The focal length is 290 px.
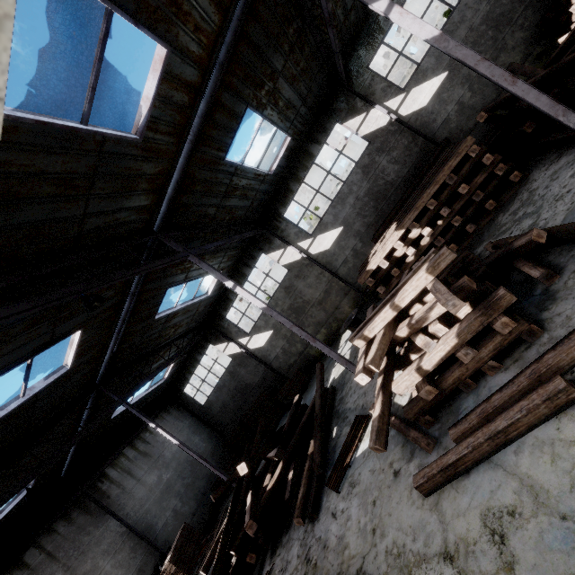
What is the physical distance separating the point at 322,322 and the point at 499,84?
13572 millimetres

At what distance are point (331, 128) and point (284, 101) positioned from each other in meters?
4.02

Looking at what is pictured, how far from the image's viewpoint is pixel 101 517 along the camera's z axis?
1558 centimetres

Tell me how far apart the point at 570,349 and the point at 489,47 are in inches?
577

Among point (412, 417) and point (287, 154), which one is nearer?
point (412, 417)

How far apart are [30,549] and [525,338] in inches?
843

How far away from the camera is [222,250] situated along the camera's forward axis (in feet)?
50.0

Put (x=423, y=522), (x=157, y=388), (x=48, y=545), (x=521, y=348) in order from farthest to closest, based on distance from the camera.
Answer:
(x=157, y=388) > (x=48, y=545) > (x=521, y=348) > (x=423, y=522)

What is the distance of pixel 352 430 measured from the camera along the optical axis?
804cm

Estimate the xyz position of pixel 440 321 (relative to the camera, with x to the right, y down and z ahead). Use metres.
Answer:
(2.77, 0.61, 5.21)

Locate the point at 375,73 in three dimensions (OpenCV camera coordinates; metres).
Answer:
(4.10, -10.03, 13.45)

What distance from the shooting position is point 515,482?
11.4 feet

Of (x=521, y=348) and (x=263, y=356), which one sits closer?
(x=521, y=348)

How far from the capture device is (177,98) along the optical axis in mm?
7035

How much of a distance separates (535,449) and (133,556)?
65.6ft

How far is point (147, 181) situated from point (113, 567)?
736 inches

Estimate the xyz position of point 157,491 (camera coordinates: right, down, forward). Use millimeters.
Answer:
(-8029, 12641, 17781)

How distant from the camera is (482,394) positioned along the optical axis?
15.6 feet

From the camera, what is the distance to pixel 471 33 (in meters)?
12.1

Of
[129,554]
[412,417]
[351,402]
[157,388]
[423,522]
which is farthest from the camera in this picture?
[157,388]

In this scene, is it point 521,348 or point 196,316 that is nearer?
point 521,348

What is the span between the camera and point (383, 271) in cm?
1003

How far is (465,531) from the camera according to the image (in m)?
3.66
